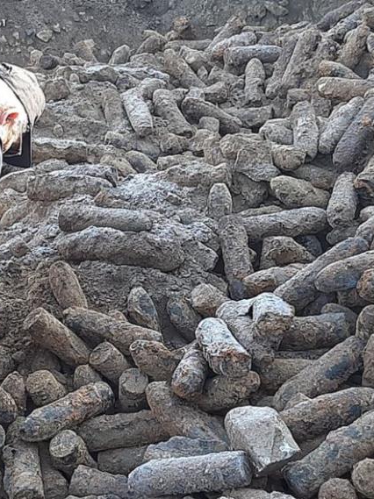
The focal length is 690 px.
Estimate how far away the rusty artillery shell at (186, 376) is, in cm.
368.0
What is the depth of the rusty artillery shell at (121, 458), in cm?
370.1
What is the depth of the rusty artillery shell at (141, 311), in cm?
453.1
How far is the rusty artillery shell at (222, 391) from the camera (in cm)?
369.9
